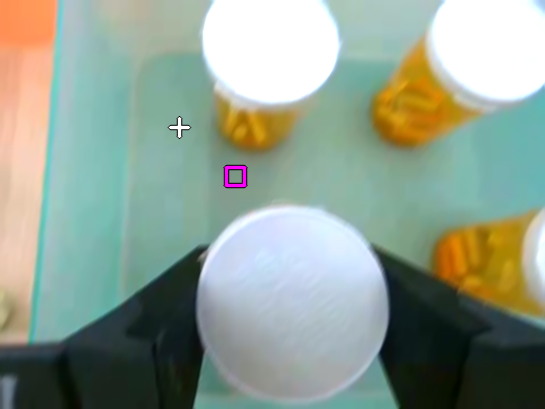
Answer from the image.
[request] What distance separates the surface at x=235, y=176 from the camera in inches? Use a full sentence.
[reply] The picture puts the surface at x=235, y=176 at a depth of 7.1 inches.
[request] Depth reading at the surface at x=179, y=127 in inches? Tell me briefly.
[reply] The scene depth at the surface at x=179, y=127 is 7.1 inches.
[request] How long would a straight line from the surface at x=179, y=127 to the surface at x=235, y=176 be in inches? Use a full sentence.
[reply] Between the surface at x=179, y=127 and the surface at x=235, y=176, the distance is 1.5 inches.
